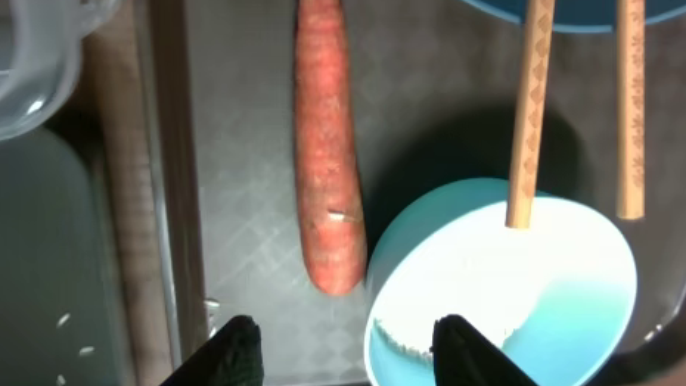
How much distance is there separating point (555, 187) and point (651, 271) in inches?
3.61

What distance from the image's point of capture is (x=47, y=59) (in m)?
0.085

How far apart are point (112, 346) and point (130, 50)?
0.138 metres

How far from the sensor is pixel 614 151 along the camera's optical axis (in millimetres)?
231

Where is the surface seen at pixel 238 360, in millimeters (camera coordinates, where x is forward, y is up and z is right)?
(80, -27, -17)

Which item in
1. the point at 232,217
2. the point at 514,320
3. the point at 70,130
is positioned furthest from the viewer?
the point at 514,320

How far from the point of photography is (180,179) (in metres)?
0.196

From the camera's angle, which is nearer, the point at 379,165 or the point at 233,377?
the point at 233,377

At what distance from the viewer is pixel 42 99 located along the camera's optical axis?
8.9 cm

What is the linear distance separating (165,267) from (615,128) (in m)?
0.217

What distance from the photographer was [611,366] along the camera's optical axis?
0.290 meters

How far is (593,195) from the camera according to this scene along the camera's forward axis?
24.0 centimetres

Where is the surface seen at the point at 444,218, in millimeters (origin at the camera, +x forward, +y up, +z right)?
(189, -10, 40)

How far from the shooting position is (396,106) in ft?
0.658

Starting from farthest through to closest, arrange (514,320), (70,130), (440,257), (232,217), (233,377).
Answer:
(514,320), (440,257), (232,217), (70,130), (233,377)

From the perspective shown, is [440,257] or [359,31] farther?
[440,257]

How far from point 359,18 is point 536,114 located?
7.9 cm

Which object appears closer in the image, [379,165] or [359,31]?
[359,31]

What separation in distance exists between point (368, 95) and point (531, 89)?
7.2 centimetres

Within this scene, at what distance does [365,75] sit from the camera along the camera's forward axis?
19.3cm

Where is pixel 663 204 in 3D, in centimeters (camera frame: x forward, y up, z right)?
(25.0, -0.6, 16.8)

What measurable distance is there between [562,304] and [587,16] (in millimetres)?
143

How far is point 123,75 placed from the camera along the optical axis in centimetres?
17.7
